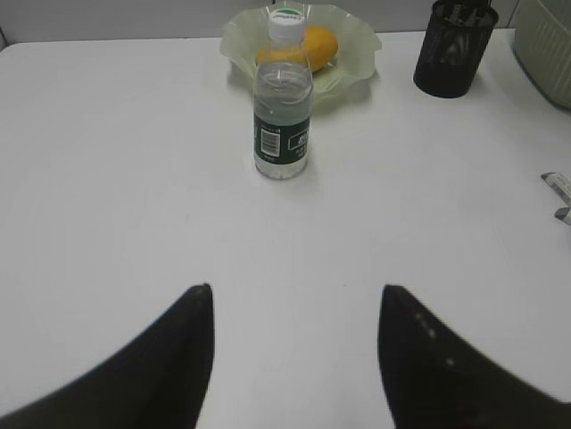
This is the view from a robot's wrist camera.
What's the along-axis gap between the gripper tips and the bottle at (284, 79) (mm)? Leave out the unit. 301
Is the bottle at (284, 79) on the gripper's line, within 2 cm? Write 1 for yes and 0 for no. 0
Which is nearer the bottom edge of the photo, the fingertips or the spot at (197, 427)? the spot at (197, 427)
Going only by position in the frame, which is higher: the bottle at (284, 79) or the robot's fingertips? the bottle at (284, 79)
